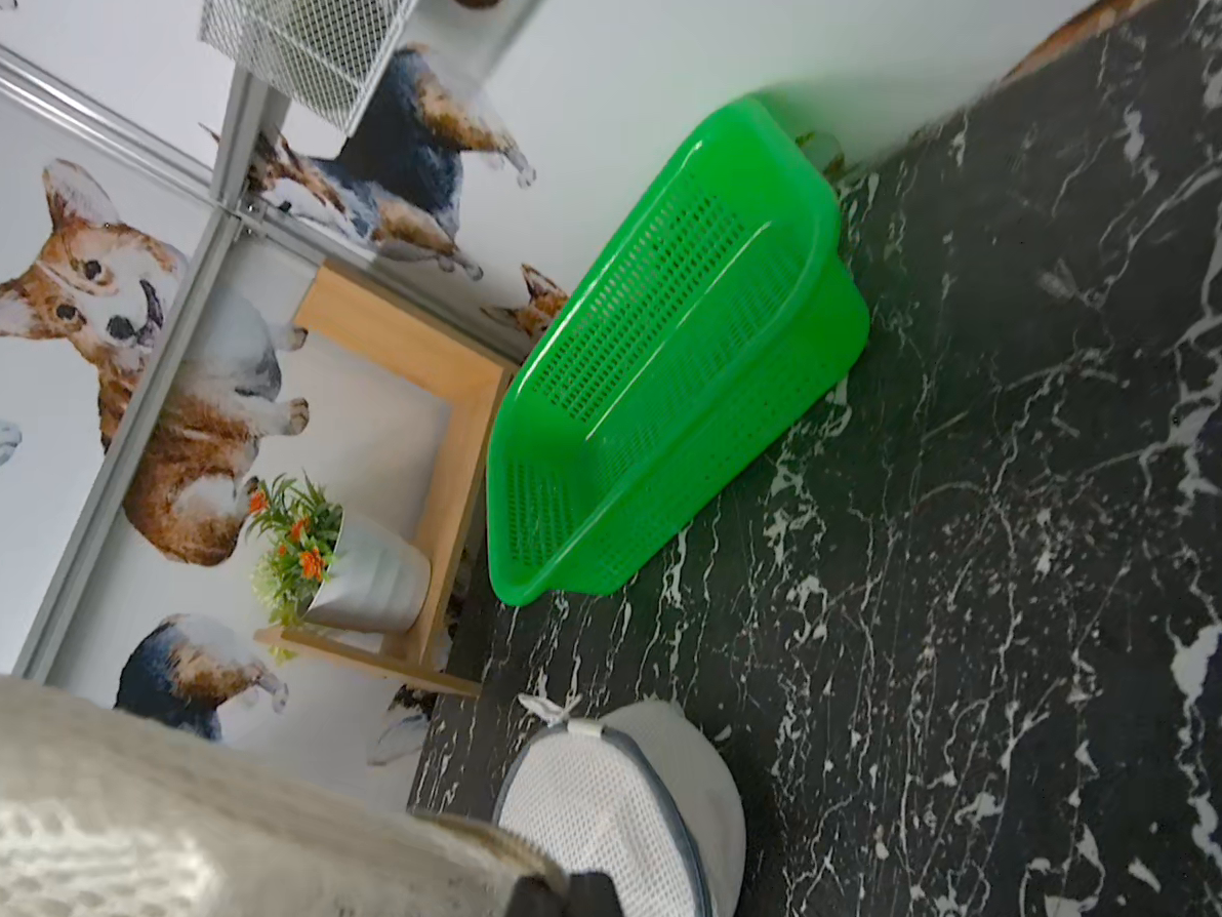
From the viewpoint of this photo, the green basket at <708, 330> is 62 cm away.
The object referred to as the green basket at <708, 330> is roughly 38 cm long.
